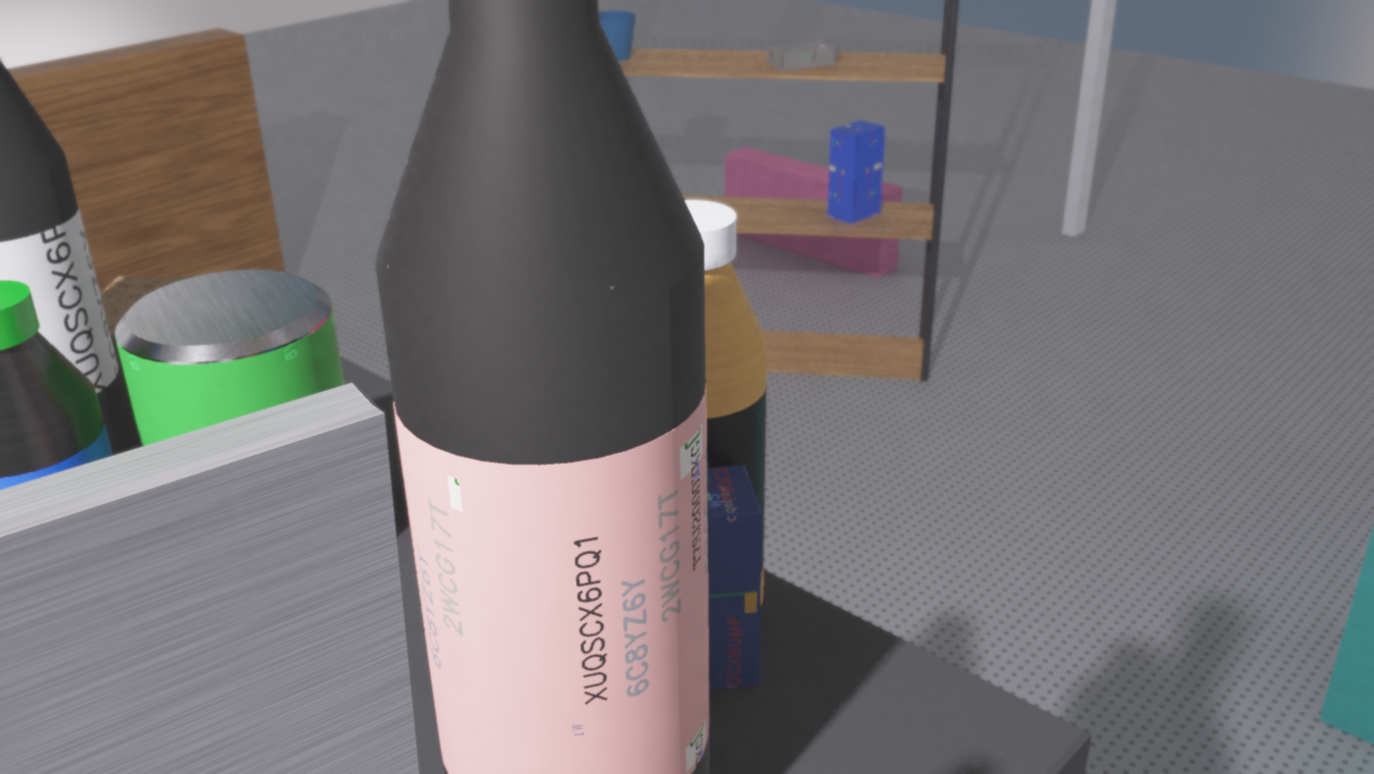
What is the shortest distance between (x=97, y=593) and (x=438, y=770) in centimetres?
28.1

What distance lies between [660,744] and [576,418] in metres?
0.103

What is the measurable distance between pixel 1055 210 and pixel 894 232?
1.101 meters

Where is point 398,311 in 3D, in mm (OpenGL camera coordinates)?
(-63, 16, -281)

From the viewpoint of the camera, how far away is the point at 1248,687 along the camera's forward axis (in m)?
1.713

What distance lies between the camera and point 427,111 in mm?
277

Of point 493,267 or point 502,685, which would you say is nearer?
point 493,267

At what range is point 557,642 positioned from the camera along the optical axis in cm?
30.7

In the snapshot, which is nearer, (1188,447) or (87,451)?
(87,451)

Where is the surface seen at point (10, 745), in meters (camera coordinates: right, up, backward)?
(-0.078, -0.041, -0.148)

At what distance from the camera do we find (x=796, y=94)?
4.330 meters

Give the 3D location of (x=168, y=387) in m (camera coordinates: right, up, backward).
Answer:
(-0.175, 0.000, -0.437)

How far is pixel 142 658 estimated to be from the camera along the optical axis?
154 millimetres

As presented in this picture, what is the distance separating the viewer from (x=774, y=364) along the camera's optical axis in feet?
8.374

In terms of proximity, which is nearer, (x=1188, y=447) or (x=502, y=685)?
(x=502, y=685)

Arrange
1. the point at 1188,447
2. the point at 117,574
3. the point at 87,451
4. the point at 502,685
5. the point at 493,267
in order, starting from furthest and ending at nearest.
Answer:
the point at 1188,447
the point at 87,451
the point at 502,685
the point at 493,267
the point at 117,574

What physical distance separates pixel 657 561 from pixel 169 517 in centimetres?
17.1

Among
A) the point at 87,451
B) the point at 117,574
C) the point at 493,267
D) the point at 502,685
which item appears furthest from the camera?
the point at 87,451

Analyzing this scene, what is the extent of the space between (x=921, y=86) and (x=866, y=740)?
13.779 feet

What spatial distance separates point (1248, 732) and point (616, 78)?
1625 mm

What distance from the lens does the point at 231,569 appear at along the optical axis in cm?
15.5

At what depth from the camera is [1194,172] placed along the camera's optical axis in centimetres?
356.5

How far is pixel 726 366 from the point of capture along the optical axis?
419 mm
